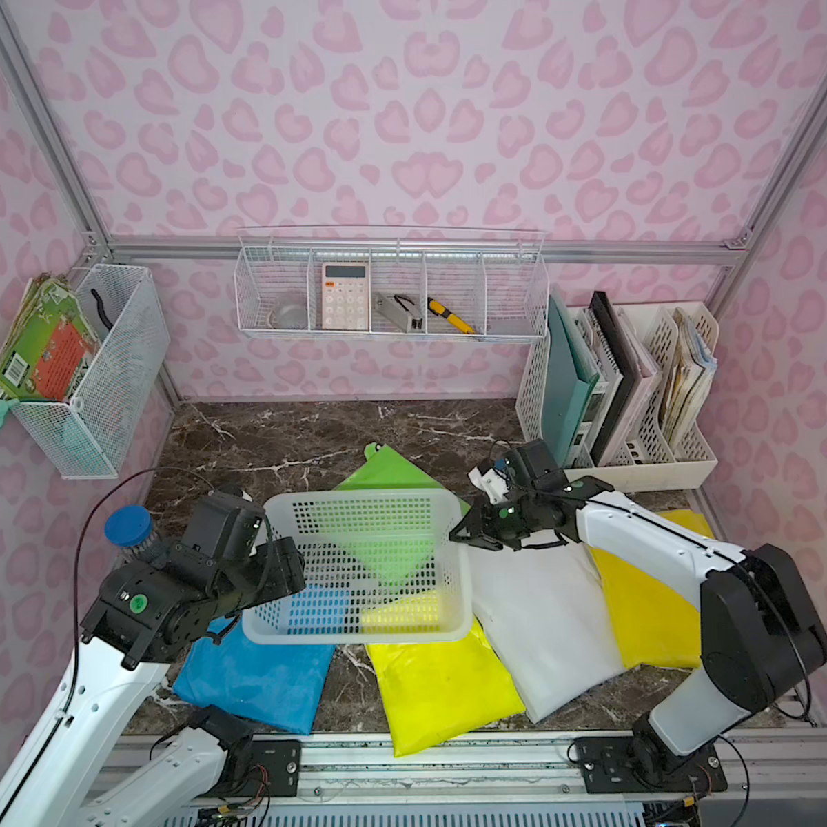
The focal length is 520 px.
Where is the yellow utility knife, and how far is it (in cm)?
(433, 305), 100.7 cm
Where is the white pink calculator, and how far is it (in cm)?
(345, 291), 96.6 cm
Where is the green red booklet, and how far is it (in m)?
(52, 338), 0.745 m
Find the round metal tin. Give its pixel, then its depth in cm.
(284, 315), 95.3 cm
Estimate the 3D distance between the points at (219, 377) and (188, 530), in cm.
80.5
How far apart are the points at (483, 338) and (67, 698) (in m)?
0.811
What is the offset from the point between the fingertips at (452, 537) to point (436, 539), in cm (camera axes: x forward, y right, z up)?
8.7, -1.9, -2.0
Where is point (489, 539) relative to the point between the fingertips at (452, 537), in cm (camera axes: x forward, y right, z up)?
-8.8, 4.6, 1.3
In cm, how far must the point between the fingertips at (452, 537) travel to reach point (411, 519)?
10.5
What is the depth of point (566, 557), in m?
0.929
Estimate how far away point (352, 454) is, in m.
1.129
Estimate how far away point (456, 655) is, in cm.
83.3
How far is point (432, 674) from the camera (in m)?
0.811
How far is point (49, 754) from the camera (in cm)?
38.8
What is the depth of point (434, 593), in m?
0.896
